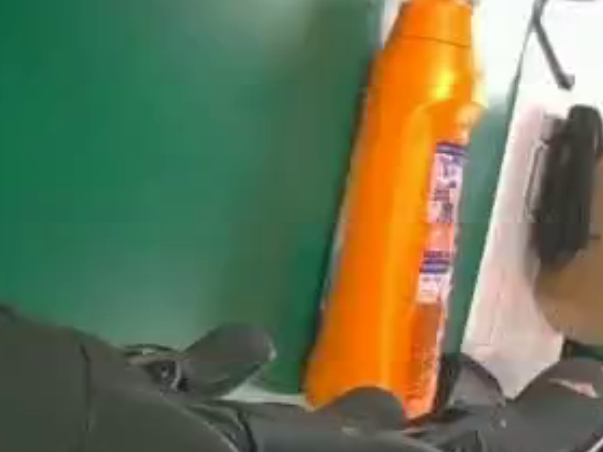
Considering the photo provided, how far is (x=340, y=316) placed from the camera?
1.818 ft

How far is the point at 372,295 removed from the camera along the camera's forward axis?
543mm

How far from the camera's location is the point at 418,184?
0.544m

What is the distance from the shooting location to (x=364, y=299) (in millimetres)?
545
